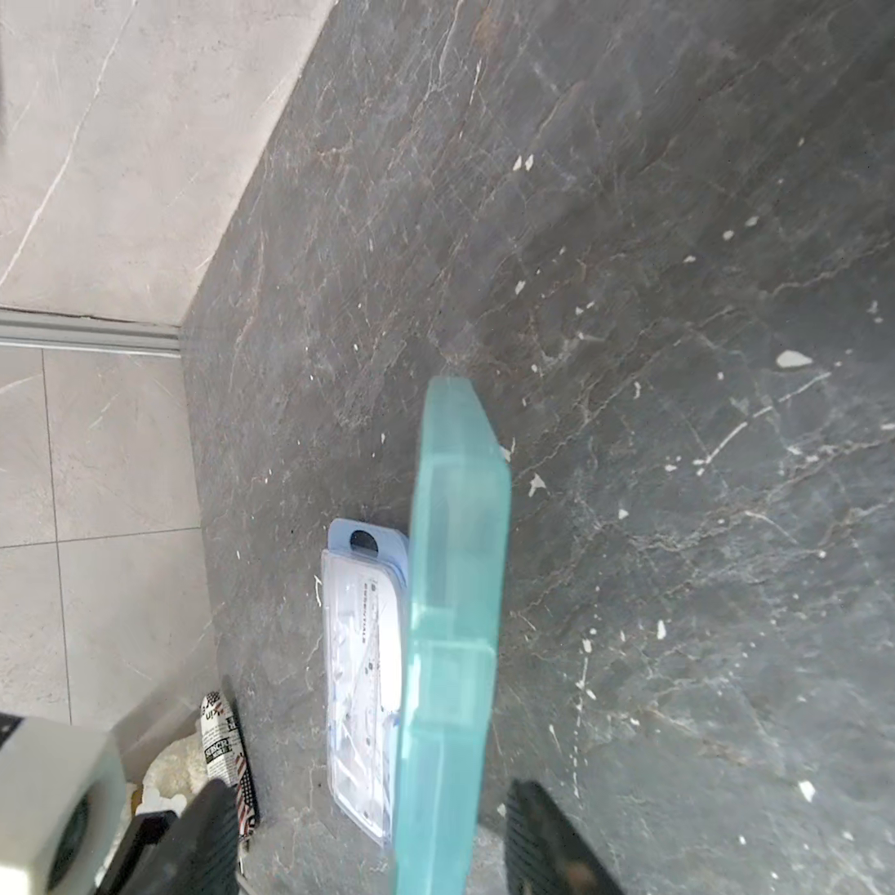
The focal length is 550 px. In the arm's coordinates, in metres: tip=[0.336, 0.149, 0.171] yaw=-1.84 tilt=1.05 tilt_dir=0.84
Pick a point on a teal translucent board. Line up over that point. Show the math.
Teal translucent board: at (453, 777)
Where the gripper would land: (483, 763)
Gap right in the picture ≈ -0.006 m
Gap up in the picture ≈ -0.005 m
Picture right, in the arm's axes = (cos(yaw), sin(yaw)) = (cos(-1.84), sin(-1.84)) = (-0.266, -0.964)
Picture up, in the arm's axes = (-sin(yaw), cos(yaw)) = (0.964, -0.266)
Move = gap right × picture right + gap up × picture up = -0.006 × (-0.266, -0.964) + (-0.005) × (0.964, -0.266) = (-0.003, 0.007) m
New position = tip + move = (0.336, 0.149) + (-0.003, 0.007) = (0.333, 0.156) m
Length of the move = √((-0.003)² + 0.007²) = 0.008 m
Lined up already (within 0.02 m)? 0.008 < 0.02, so yes
